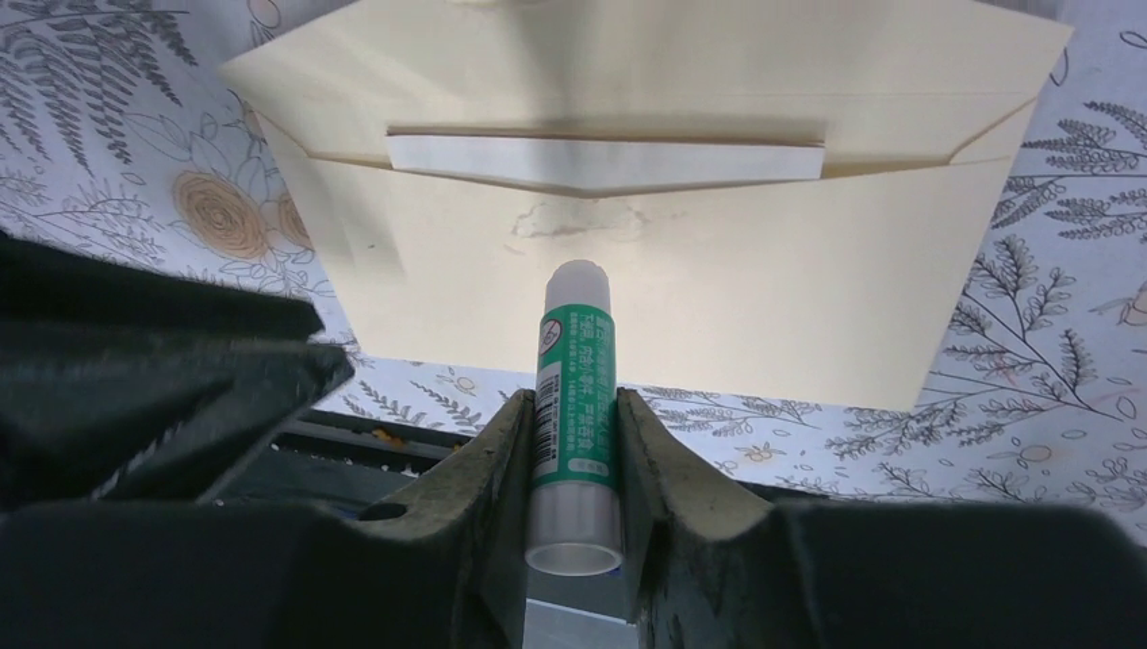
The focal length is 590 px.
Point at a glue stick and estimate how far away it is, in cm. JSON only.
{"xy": [575, 506], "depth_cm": 11.2}
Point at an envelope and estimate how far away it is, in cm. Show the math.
Position in the image: (786, 283)
Endpoints: (296, 204), (994, 204)
Apparent size = 994 − 296 = 698 px
Actual size ≈ 22.1 cm
Distance = focal length × actual size / apparent size = 590 × 22.1 / 698 = 18.7 cm
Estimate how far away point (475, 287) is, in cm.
21.8
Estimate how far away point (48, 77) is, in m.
0.202
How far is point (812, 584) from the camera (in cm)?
3.3
